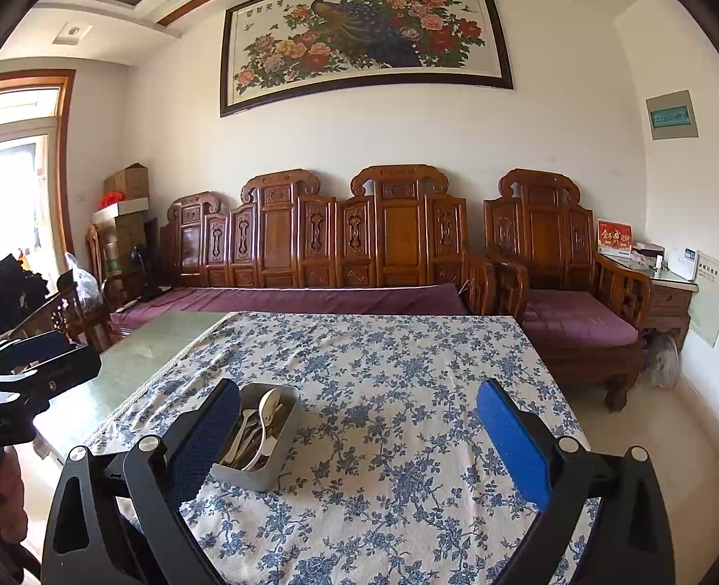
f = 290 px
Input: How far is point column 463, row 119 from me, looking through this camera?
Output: 1.33 metres
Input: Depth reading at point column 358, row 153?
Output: 1.50 metres
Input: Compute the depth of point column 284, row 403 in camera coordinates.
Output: 0.53 metres
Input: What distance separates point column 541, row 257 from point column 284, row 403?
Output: 1.46 metres
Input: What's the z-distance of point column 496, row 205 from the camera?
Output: 1.39 metres
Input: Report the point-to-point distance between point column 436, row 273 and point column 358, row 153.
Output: 0.78 metres
